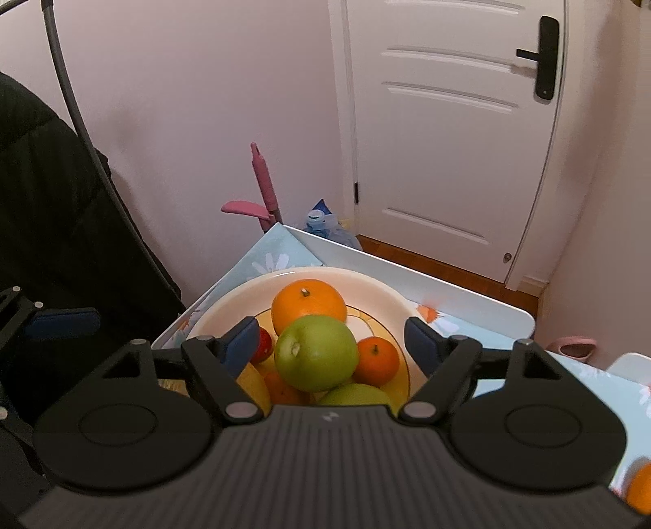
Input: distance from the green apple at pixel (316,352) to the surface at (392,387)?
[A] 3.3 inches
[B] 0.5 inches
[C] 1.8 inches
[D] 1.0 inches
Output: A
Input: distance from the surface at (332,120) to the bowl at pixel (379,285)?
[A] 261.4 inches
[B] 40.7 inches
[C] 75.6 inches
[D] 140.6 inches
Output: B
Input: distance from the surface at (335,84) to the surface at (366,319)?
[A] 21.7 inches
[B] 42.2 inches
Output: B
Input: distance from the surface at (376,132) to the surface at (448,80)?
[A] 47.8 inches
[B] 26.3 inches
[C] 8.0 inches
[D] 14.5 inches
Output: D
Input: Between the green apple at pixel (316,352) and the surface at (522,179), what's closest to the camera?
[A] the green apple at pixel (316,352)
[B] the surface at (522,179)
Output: A
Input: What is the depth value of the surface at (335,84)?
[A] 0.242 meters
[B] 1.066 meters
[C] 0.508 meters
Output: B
